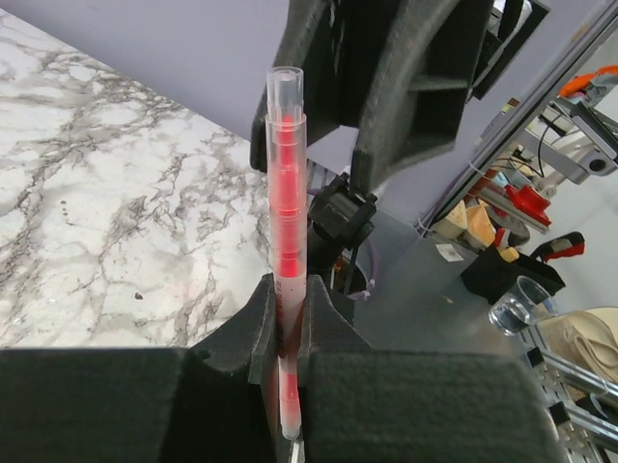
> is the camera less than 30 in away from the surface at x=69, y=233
Yes.
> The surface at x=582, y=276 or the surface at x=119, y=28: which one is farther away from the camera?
The surface at x=582, y=276.
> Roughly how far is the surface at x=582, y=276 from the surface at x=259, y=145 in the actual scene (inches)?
114.6 in.
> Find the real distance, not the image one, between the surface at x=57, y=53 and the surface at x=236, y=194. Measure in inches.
16.4 in.
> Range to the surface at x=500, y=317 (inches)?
28.5 in.
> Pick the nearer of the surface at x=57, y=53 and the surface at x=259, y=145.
The surface at x=259, y=145.
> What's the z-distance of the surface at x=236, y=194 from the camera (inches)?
24.7 in.
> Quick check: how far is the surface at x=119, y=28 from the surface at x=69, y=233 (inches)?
19.2 in.
